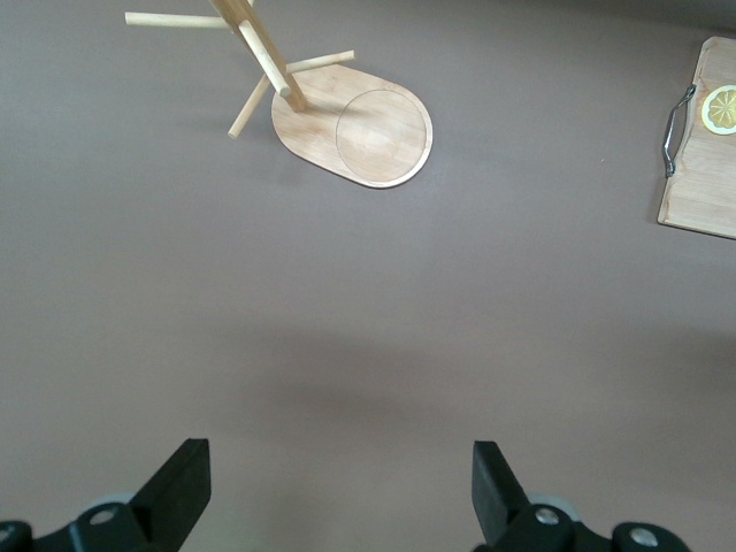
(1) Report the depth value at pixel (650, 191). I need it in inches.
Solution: The depth is 23.0 in.
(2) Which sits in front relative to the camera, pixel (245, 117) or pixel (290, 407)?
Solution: I'd say pixel (245, 117).
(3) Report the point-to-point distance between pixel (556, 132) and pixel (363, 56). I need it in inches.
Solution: Best guess: 10.6 in.
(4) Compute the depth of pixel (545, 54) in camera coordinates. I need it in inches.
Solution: Depth: 22.5 in.
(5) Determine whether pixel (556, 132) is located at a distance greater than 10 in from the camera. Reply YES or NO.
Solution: YES
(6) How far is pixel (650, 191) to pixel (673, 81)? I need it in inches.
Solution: Approximately 5.6 in.
